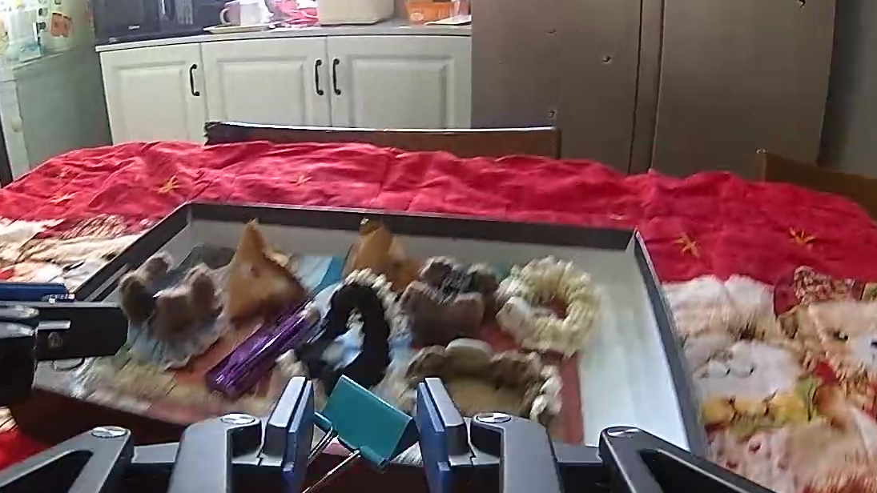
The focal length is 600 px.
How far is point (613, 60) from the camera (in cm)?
123.6
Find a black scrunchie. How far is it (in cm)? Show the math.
Position in the image: (355, 298)
Endpoints: (324, 389), (381, 300)
Size in the image = √((381 − 324)² + (389 − 300)²) = 106 px
Actual size ≈ 5.2 cm
Depth = focal length × actual size ÷ size in the image = 600 × 5.2 ÷ 106 = 29.4 cm
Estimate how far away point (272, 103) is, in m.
1.890
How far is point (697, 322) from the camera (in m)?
0.322
